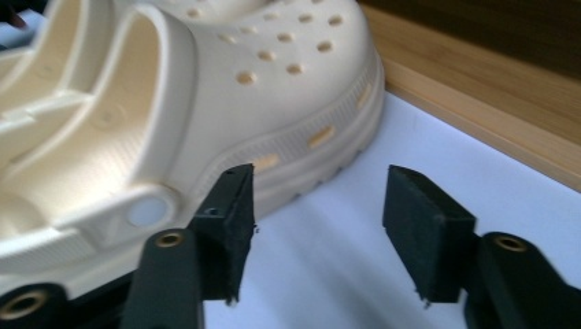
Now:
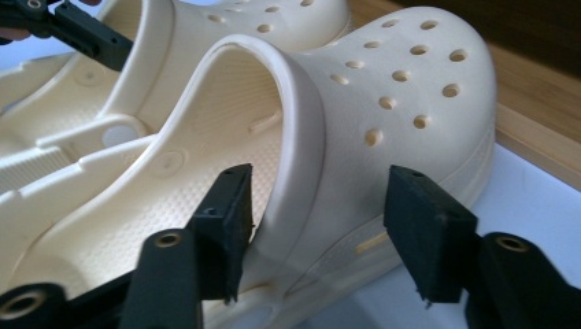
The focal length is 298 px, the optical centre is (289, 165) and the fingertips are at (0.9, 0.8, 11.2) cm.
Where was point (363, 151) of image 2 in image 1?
[235, 88]
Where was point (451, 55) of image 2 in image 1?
[329, 20]
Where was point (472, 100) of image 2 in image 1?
[343, 54]
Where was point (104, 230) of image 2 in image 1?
[57, 173]
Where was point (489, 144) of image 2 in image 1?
[372, 91]
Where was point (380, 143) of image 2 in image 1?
[253, 83]
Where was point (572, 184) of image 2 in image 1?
[456, 126]
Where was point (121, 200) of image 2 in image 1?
[70, 147]
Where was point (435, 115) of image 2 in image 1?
[307, 65]
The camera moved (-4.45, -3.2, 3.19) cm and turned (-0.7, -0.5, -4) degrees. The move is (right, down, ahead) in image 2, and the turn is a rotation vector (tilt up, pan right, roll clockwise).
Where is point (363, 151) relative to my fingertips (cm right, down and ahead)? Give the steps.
In image 1: (235, 88)
Lens distortion: small
With the camera's turn undone = (235, 88) rotated by (0.7, 0.5, 4) degrees = (243, 81)
Parallax in x = 243 - 363 = -120 px
Pixels from centre = 243 - 289 = -46 px
Depth = (focal length · move right - pixels from centre · move ahead) / parallax = (298 · (-4.45) - (-46) · 3.19) / (-120) = (-1326.1 - (-146.74)) / (-120) = -1179.36 / (-120) = 9.8 cm
Right of the camera = (x - centre x) · depth / focal length = (363 - 289) · 9.8 / 298 = 2.4 cm
Down from the camera = (y - centre y) · depth / focal length = (151 - 165) · 9.8 / 298 = -0.5 cm
Offset = (right, down, depth) - fingertips = (2.4, -0.5, 9.8) - (0.9, 0.8, 11.2) = (1.5, -1.3, -1.4) cm
Between the fingers? maybe
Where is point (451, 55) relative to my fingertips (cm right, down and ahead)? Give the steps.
In image 1: (329, 20)
Lens distortion: small
With the camera's turn undone = (329, 20) rotated by (0.7, 0.5, 4) degrees = (342, 19)
Parallax in x = 342 - 451 = -109 px
Pixels from centre = 342 - 289 = 53 px
Depth = (focal length · move right - pixels from centre · move ahead) / parallax = (298 · (-4.45) - 53 · 3.19) / (-109) = (-1326.1 - 169.07) / (-109) = -1495.17 / (-109) = 13.7 cm
Right of the camera = (x - centre x) · depth / focal length = (451 - 289) · 13.7 / 298 = 7.4 cm
Down from the camera = (y - centre y) · depth / focal length = (55 - 165) · 13.7 / 298 = -5.1 cm
Offset = (right, down, depth) - fingertips = (7.4, -5.1, 13.7) - (0.9, 0.8, 11.2) = (6.5, -5.9, 2.5) cm
Between the fingers? no
